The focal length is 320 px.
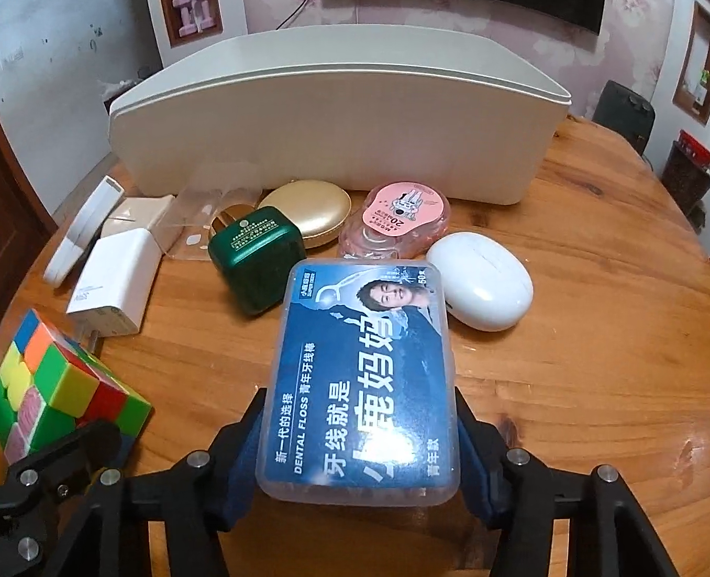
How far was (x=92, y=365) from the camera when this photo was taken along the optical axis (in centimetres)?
9.7

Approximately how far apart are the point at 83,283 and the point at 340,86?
0.560 feet

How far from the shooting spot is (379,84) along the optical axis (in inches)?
5.22

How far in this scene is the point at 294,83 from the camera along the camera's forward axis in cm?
13.6

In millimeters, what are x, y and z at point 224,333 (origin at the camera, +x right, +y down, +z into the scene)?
(-60, 20, 139)

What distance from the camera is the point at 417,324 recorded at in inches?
3.63

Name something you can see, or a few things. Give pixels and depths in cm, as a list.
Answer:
- green box [255,260]: 12.3 cm
- white oval case [480,281]: 12.8 cm
- large white bin [339,119]: 15.2 cm
- gold oval case [313,210]: 16.4 cm
- blue label [365,380]: 8.2 cm
- pink round box [402,218]: 15.8 cm

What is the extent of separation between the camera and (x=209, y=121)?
0.155 metres

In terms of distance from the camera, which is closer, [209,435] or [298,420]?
[298,420]

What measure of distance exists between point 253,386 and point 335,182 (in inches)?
4.97

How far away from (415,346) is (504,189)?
5.43 inches

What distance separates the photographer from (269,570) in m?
0.079

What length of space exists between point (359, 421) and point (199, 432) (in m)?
0.078

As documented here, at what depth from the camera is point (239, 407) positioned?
0.118 meters

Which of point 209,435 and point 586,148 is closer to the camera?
point 209,435

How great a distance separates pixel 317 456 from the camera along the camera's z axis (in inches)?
2.71

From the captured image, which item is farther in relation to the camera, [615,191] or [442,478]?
[615,191]

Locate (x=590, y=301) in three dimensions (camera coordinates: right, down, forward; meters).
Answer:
(0.132, 0.005, 0.146)
